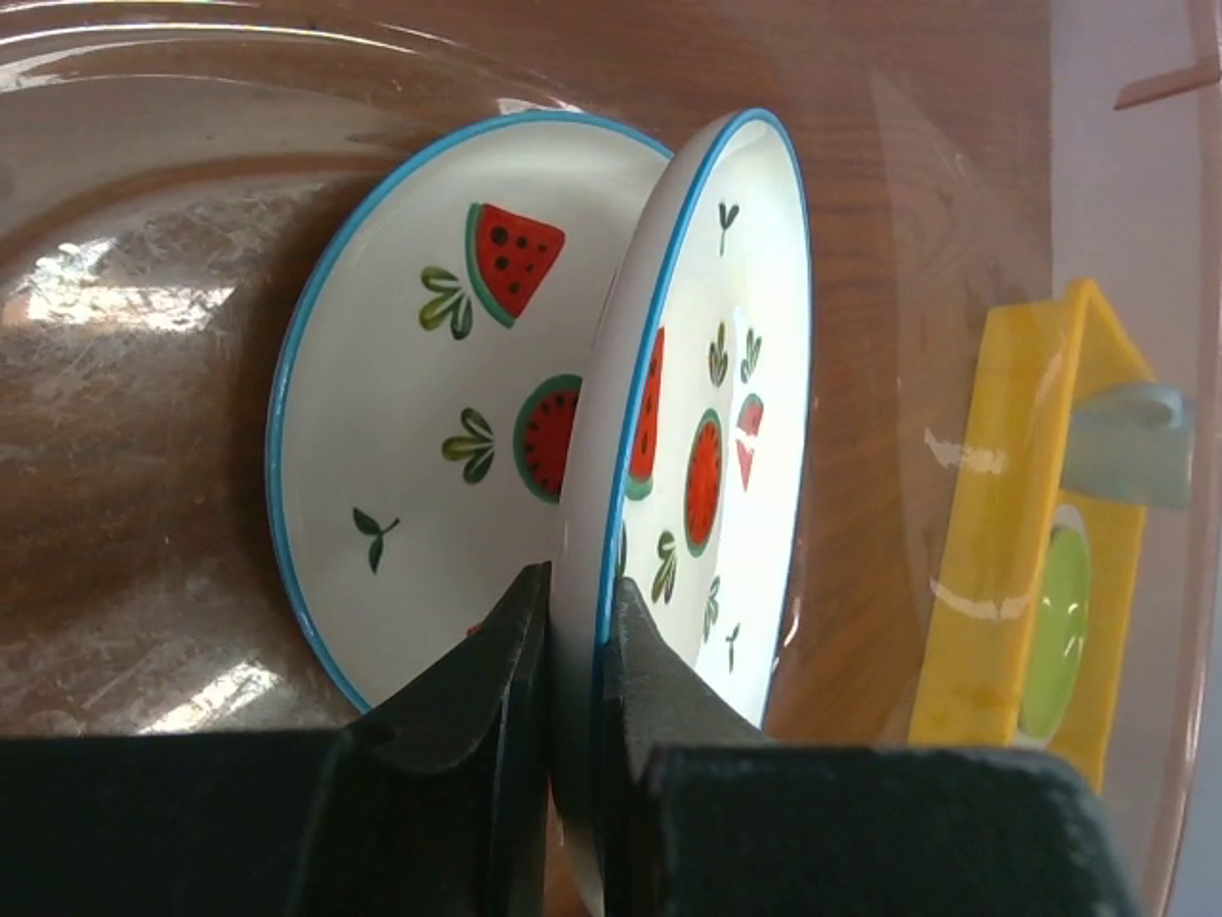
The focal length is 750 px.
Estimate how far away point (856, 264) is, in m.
0.378
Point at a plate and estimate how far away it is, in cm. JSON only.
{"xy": [426, 392], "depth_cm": 20.7}
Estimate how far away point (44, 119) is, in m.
0.152
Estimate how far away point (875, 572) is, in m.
0.421
